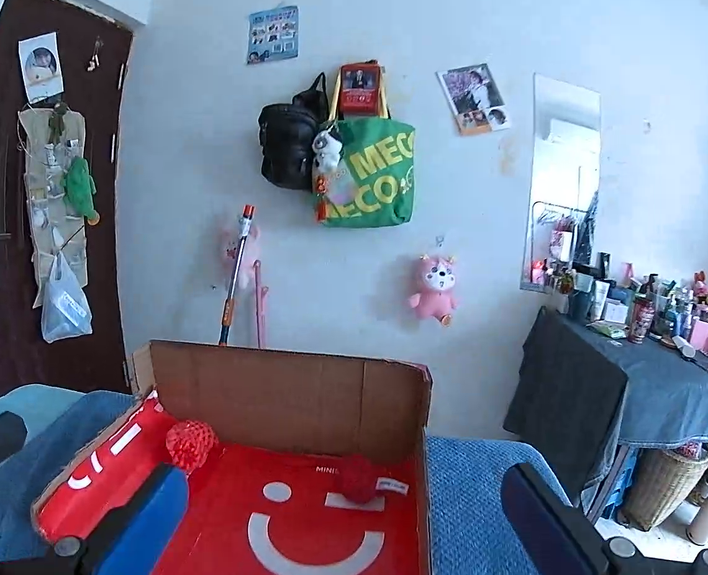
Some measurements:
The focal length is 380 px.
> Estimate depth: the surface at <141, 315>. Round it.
157 cm
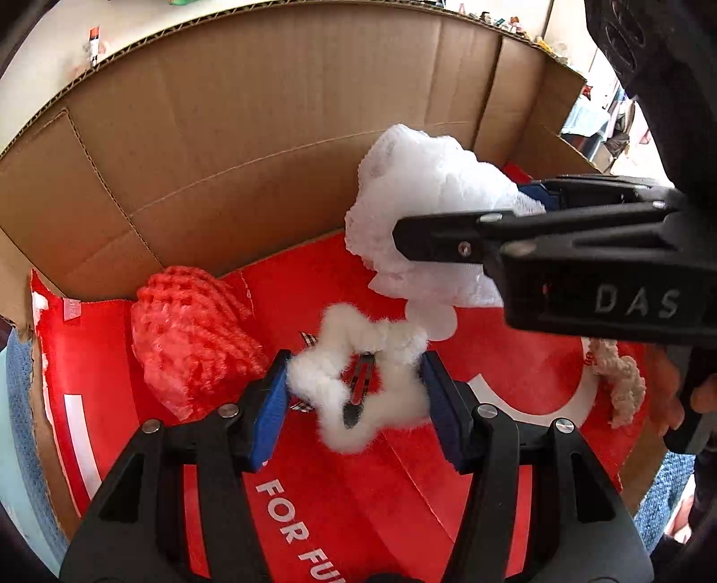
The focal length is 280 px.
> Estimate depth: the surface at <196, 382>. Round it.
9 cm
